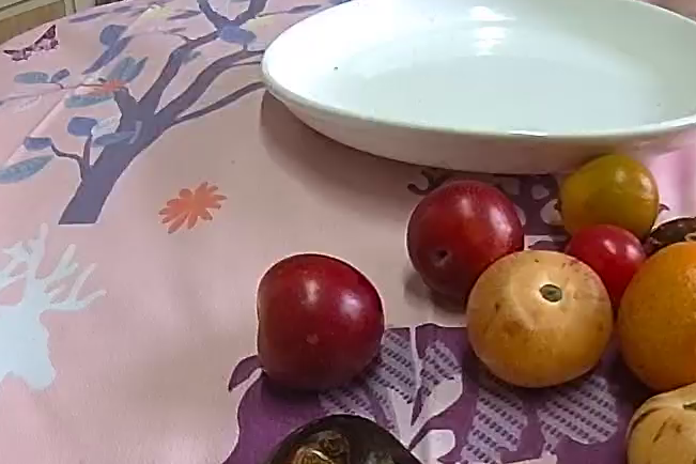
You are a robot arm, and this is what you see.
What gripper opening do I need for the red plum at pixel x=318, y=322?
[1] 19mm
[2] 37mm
2
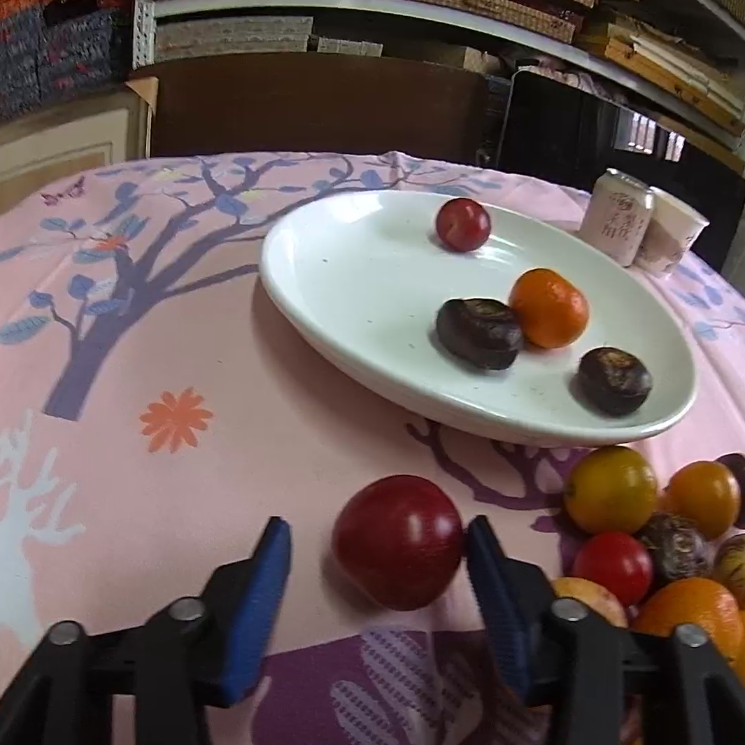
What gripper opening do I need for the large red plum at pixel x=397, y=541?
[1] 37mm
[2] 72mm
1
